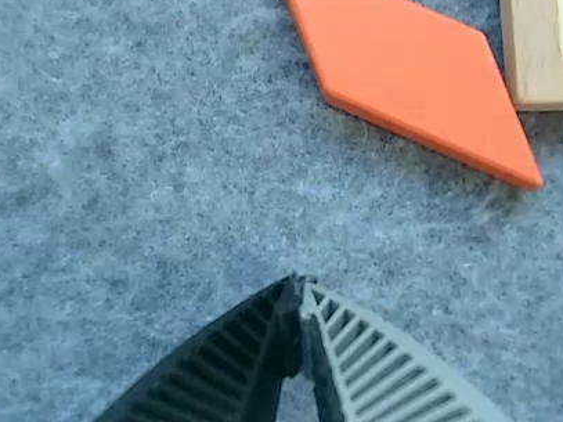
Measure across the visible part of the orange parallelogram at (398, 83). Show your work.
Real size ≈ 2.7 cm
Opposite edges: (380, 126), (430, 10)
Size in pixels = √((430 − 380)² + (126 − 10)²) = 126 px
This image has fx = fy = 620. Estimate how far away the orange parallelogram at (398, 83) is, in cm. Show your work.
Distance from the camera = focal length × real size / size in pixels = 620 × 2.7 / 126 = 13.3 cm
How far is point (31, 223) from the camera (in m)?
0.133
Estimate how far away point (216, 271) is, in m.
0.132
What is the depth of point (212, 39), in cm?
13.6
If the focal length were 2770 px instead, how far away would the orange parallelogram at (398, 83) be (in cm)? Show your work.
Distance from the camera = focal length × real size / size in pixels = 2770 × 2.7 / 126 = 59.4 cm
